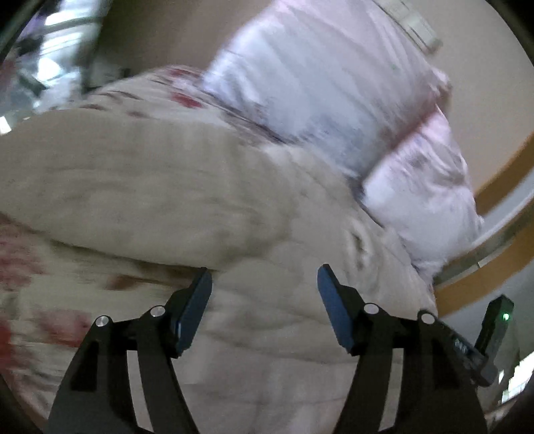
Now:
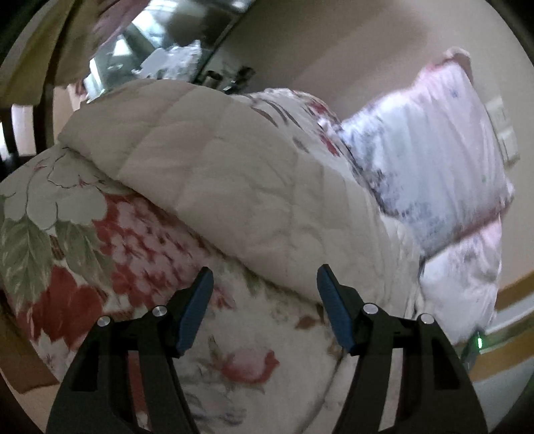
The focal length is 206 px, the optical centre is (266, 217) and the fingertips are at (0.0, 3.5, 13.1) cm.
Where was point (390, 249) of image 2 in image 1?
[282, 181]
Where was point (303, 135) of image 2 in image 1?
[144, 104]
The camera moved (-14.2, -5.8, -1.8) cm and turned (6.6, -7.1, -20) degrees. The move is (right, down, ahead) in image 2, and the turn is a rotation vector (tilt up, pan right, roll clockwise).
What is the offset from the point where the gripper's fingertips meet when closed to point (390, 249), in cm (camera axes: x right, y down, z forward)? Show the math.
In image 1: (282, 181)
Lens distortion: too large to triangulate
Estimated depth ≈ 27.5 cm
Right of the camera ≈ 19.4 cm
Down from the camera ≈ 5.0 cm
Offset = (right, down, depth) - fingertips = (19.4, 5.0, 27.5) - (0.0, 3.5, 13.1) = (19.4, 1.5, 14.4) cm
Between the fingers? no
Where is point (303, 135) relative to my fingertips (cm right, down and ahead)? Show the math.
In image 1: (144, 104)
Lens distortion: too large to triangulate
Estimated depth ≈ 25.5 cm
Right of the camera ≈ 5.0 cm
Down from the camera ≈ -10.9 cm
Offset = (right, down, depth) - fingertips = (5.0, -10.9, 25.5) - (0.0, 3.5, 13.1) = (5.0, -14.4, 12.4) cm
Between the fingers? no
